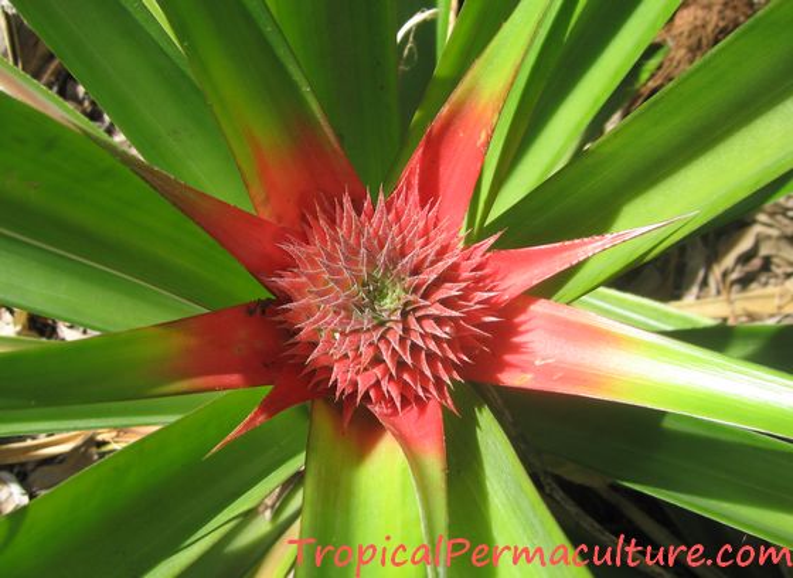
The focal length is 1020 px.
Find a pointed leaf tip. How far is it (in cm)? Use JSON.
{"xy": [555, 258], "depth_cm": 29.0}
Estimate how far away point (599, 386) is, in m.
0.284
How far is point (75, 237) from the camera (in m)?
0.302
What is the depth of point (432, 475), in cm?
27.1
